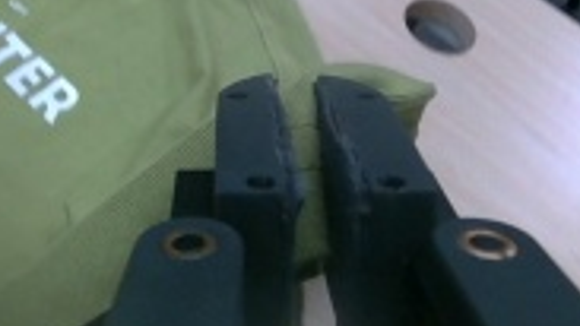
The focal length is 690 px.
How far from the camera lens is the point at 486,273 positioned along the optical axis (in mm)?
69

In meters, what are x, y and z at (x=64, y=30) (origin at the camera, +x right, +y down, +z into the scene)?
(-0.130, -0.077, 0.385)

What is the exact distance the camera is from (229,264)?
0.225ft

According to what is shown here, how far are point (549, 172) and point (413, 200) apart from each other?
0.361 metres

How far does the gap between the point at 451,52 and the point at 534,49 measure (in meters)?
0.061

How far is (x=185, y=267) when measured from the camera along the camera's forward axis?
6.8 cm

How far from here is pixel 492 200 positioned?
39.6 cm

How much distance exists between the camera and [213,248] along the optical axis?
0.072 meters

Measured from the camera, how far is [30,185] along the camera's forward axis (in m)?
0.333

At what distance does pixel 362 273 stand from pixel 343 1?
1.266ft

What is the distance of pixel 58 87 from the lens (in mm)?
364

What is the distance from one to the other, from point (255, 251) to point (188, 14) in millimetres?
348

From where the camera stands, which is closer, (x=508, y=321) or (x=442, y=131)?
(x=508, y=321)

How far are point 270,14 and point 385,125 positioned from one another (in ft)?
1.123

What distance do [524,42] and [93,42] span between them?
28.2 cm

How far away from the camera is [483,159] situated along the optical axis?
409mm

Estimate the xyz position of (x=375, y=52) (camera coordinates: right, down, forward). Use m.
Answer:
(0.053, -0.070, 0.434)

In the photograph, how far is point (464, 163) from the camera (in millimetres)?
404

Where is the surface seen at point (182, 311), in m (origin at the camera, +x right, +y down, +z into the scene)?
(-0.010, 0.013, 0.062)
